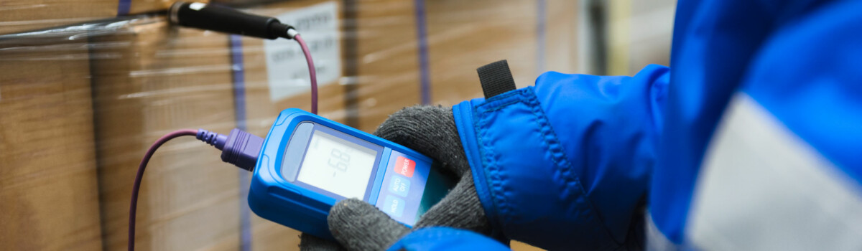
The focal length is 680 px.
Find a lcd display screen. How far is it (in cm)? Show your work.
Pixel: (337, 165)
Opposite edges: (305, 155), (370, 176)
Span in the image = √((370 - 305)² + (176 - 155)²) = 68 px
Actual span ≈ 4.5 cm
Depth = focal length × actual span / span in the image = 680 × 4.5 / 68 = 45.0 cm
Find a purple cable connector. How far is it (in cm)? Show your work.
Pixel: (234, 147)
Opposite edges: (197, 133), (257, 155)
Span in the image = √((257 - 197)² + (155 - 133)²) = 64 px
Actual span ≈ 4.1 cm
Depth = focal length × actual span / span in the image = 680 × 4.1 / 64 = 43.6 cm
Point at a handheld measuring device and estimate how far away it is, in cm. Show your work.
Pixel: (337, 173)
Opposite edges: (255, 167), (453, 182)
Span in the image = √((453 - 255)² + (182 - 167)²) = 199 px
Actual span ≈ 13.1 cm
Depth = focal length × actual span / span in the image = 680 × 13.1 / 199 = 44.8 cm
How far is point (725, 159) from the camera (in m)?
0.281
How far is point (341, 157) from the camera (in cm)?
45.5
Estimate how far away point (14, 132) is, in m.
0.411
